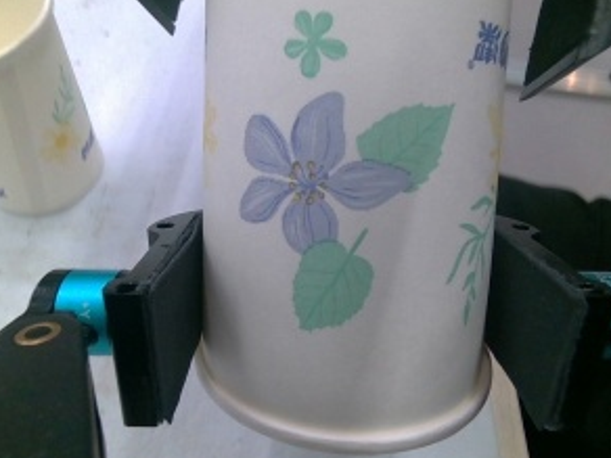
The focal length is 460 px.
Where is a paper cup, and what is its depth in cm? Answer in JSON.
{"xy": [354, 132], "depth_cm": 6.6}
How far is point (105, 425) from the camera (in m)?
0.160
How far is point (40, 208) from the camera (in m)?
0.199
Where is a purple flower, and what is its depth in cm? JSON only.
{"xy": [304, 178], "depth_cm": 7.0}
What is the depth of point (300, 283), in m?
0.075
